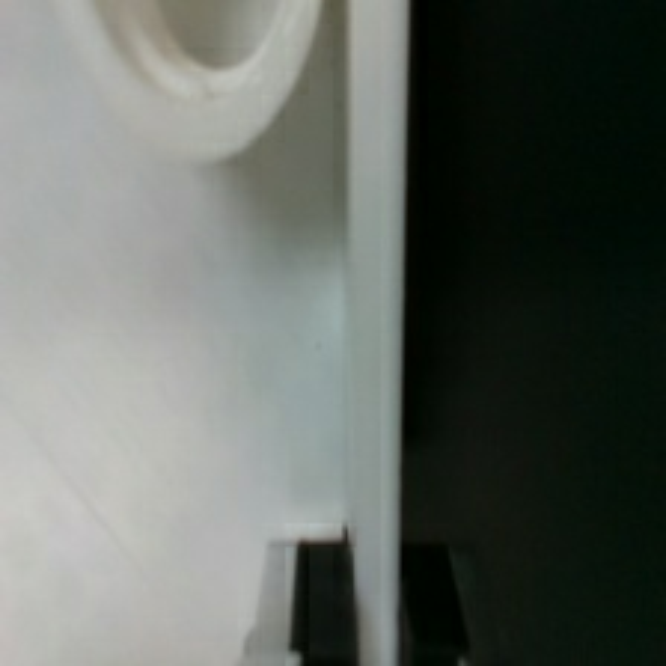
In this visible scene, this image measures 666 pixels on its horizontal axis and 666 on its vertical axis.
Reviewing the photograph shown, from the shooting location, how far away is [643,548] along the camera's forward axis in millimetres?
104

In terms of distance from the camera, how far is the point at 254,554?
0.363ft

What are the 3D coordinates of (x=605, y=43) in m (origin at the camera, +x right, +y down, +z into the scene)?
(0.048, -0.029, 0.084)

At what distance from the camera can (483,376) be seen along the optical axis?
0.096 metres

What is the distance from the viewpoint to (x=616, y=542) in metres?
0.104

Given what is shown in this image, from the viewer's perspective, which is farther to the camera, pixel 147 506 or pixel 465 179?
pixel 147 506

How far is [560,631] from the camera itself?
0.108 meters

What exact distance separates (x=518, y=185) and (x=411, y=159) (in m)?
0.021

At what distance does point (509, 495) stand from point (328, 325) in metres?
0.044

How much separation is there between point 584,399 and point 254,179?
0.073 metres

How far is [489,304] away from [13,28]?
0.097m

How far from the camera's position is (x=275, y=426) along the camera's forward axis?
0.105 metres

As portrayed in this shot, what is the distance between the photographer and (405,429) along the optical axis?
0.320 ft

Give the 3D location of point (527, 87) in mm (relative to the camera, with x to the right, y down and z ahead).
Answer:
(34, -24, 85)

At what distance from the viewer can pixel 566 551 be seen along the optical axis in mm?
104
